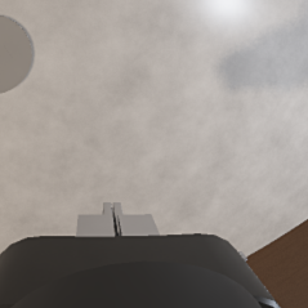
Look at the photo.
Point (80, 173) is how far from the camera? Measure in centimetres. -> The distance from the camera to point (80, 173) is 41.2 centimetres.
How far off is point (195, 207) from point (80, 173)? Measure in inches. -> The distance separating point (80, 173) and point (195, 207) is roughly 7.4 inches.
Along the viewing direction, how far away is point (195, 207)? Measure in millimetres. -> The distance from the camera to point (195, 207) is 503 millimetres.
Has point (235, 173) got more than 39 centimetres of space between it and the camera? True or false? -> true
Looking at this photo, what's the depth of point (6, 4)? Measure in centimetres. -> Relative to the camera, point (6, 4) sits at a depth of 29.2 centimetres.
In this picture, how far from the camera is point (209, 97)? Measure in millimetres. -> Relative to the camera, point (209, 97) sits at a depth of 419 millimetres.
